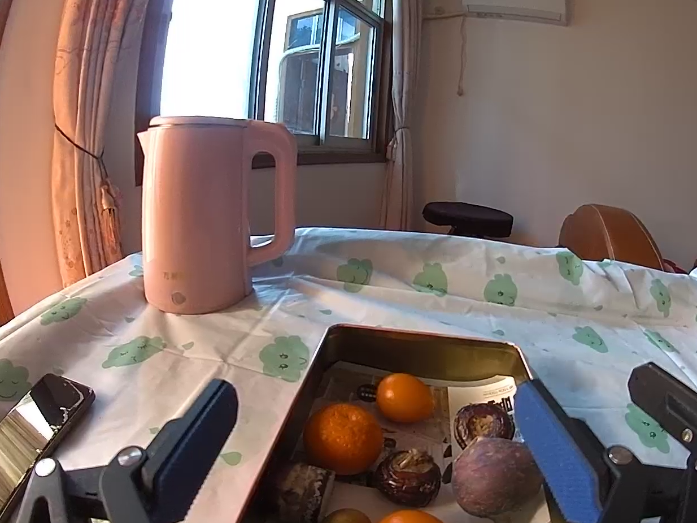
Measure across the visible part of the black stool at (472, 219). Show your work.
True size ~ 57.5 cm
Edges: (422, 213), (512, 225)
Apparent size = sqrt((512 - 422)**2 + (225 - 213)**2) = 91 px
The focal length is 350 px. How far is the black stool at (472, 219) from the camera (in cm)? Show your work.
Depth = focal length * true size / apparent size = 350 * 57.5 / 91 = 221.2 cm
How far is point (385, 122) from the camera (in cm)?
222.8
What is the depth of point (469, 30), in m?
2.037
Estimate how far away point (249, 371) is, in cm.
26.6
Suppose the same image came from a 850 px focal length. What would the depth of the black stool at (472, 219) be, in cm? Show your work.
Depth = focal length * true size / apparent size = 850 * 57.5 / 91 = 537.1 cm
